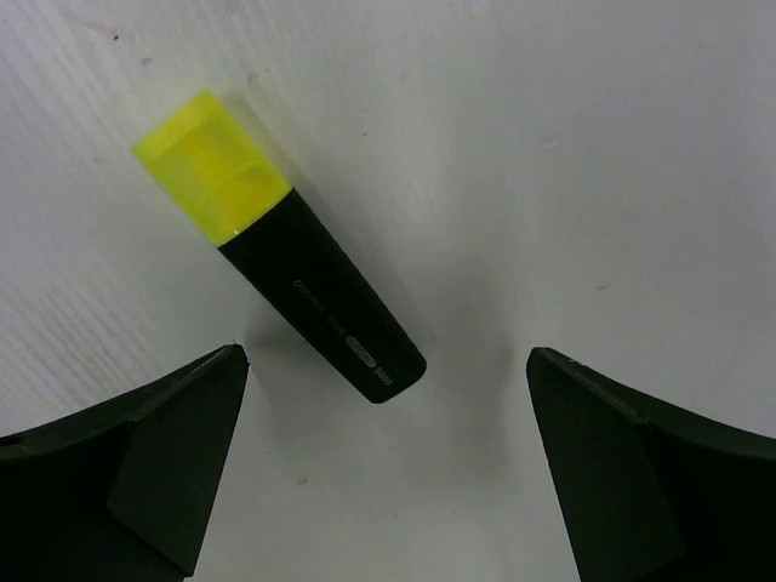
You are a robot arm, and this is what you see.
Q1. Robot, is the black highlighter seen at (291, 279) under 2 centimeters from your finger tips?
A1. No.

